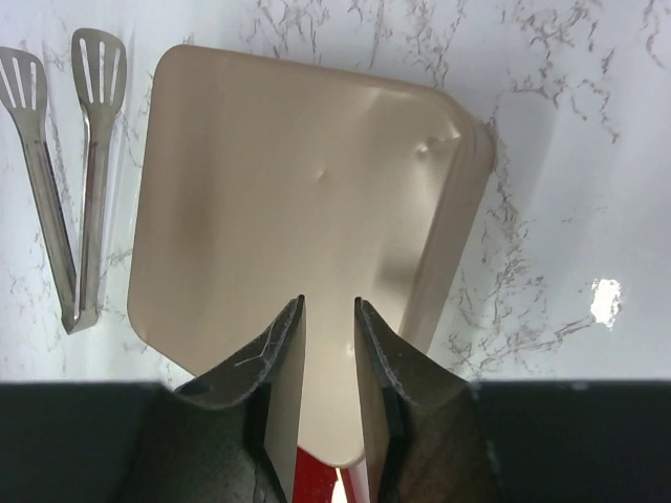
[INFO] point x=106, y=359 camera distance: 40.6cm
[INFO] point x=473, y=260 vs point x=328, y=121 farther: Point x=473, y=260
[INFO] point x=222, y=67 vs point x=259, y=358 farther: Point x=222, y=67
